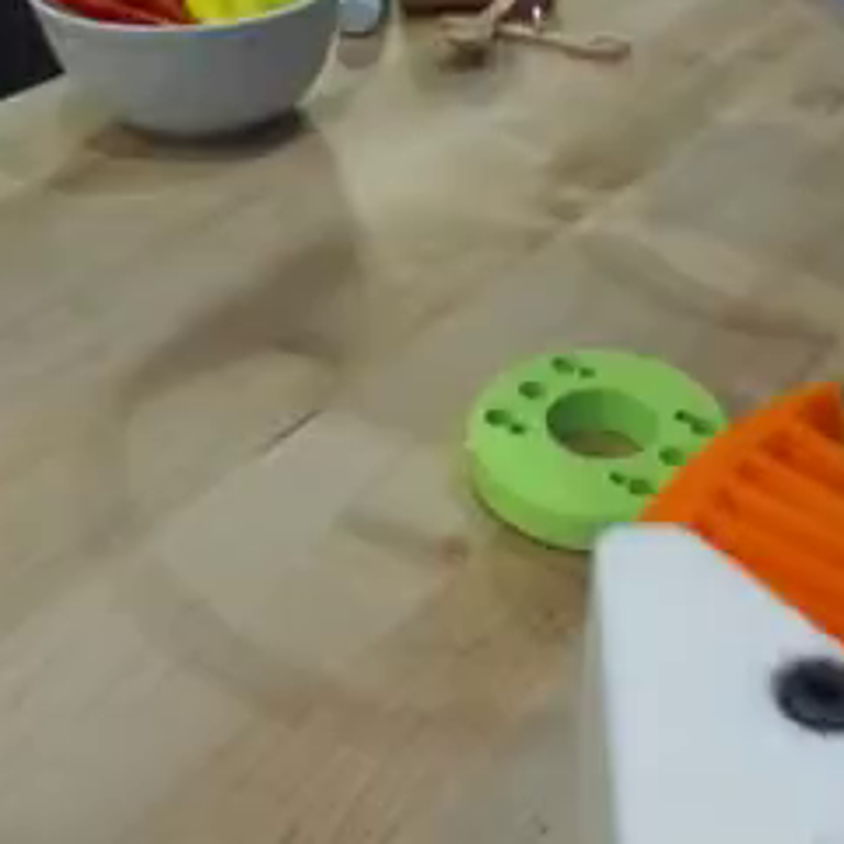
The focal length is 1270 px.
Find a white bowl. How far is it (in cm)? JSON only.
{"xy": [190, 82], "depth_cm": 59.8}
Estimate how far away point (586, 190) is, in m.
0.60
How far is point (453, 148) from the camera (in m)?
0.64
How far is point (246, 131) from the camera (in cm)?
65.1
